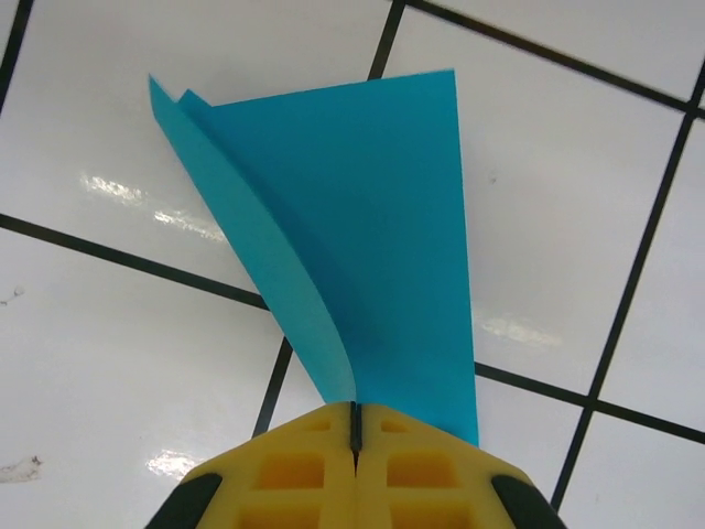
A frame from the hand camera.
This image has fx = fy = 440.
> Compute the depth of the spot at (661, 430) in camera coordinates.
14.4 centimeters
> So how far away from us is the paper plane @ (375, 243) in this picture?
12.8 centimeters
> How far off is the spot at (662, 461) from whoever took this picture?
14.5 centimeters
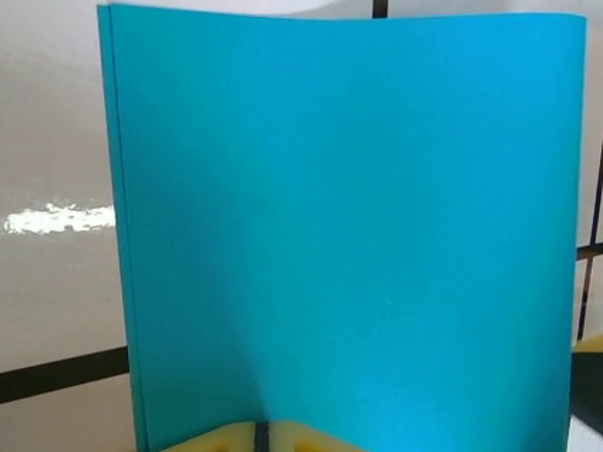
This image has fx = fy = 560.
> Compute the depth of the paper @ (354, 225) in camera coordinates.
9.5 centimeters
> So how far away from us is the spot at (427, 3) in this picture?
10.7 centimeters
> How far off is the spot at (251, 186) from whoever took this picture?
8.2 centimeters
